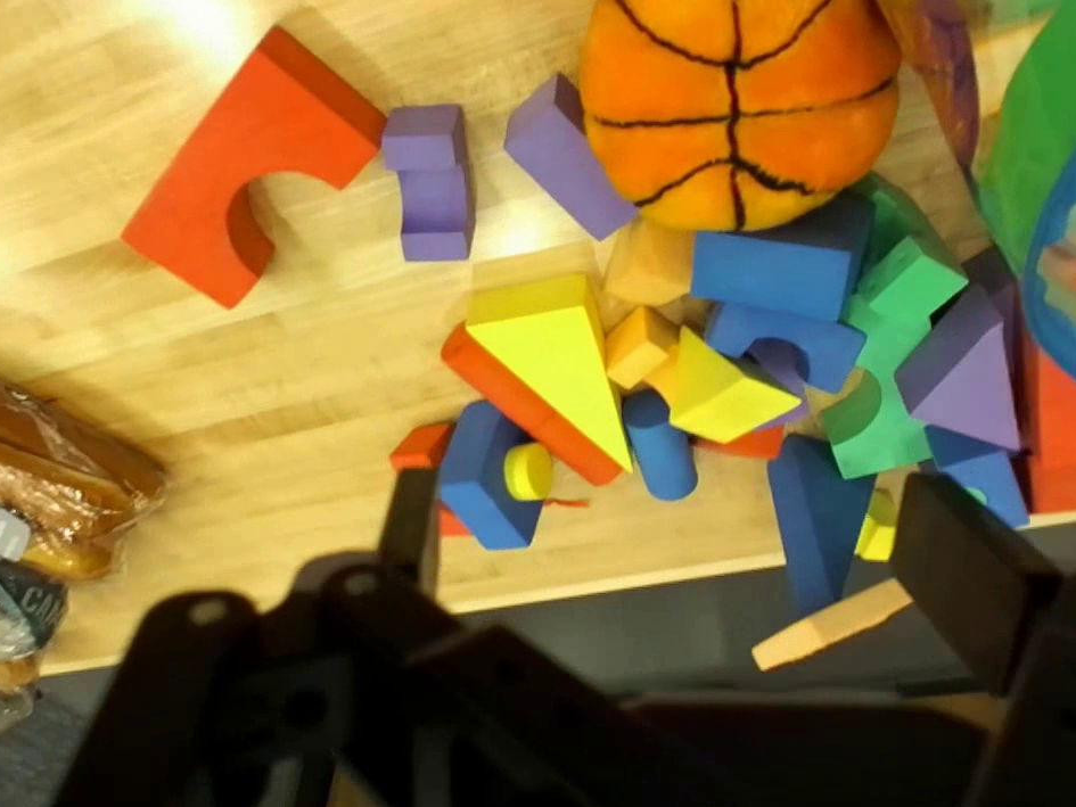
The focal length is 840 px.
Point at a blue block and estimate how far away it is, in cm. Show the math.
Location: (816, 512)
Opposite edges: (778, 529), (866, 513)
Apparent size = √((866 - 778)² + (529 - 513)²) = 89 px
True size ≈ 5.6 cm
Distance from the camera = focal length × true size / apparent size = 840 × 5.6 / 89 = 52.9 cm
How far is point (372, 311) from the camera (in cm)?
54.6
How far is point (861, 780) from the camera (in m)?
0.083
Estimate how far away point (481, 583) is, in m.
0.756
